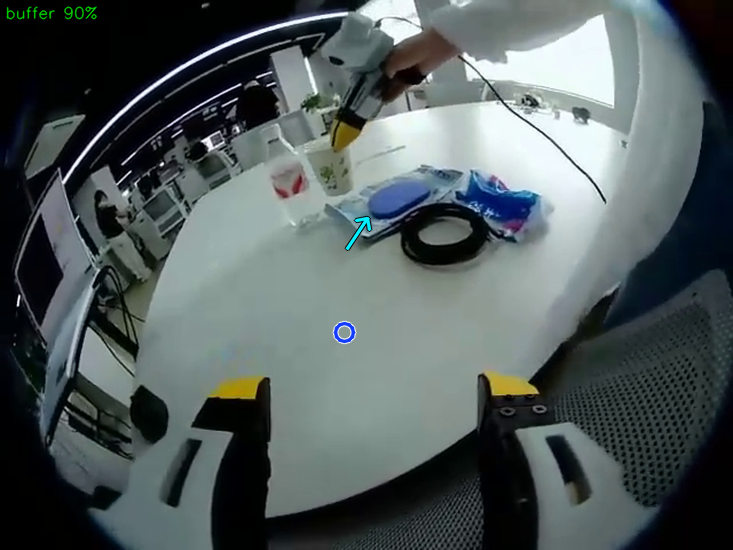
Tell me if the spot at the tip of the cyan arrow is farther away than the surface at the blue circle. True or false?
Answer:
True
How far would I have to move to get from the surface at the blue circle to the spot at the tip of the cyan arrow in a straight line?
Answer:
18.3 centimetres
